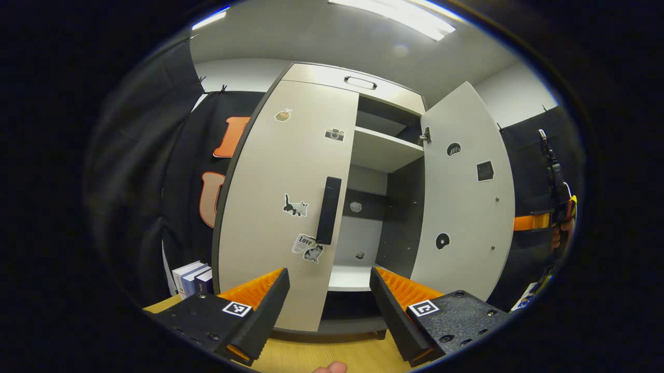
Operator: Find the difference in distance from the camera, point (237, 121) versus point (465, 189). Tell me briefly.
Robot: Approximately 49.6 cm.
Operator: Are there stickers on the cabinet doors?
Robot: Yes, there are several stickers on the doors.
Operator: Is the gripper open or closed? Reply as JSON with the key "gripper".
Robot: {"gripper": "open"}
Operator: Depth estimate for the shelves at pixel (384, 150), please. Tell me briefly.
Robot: Roughly 50.5 cm.
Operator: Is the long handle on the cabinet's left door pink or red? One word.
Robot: Black
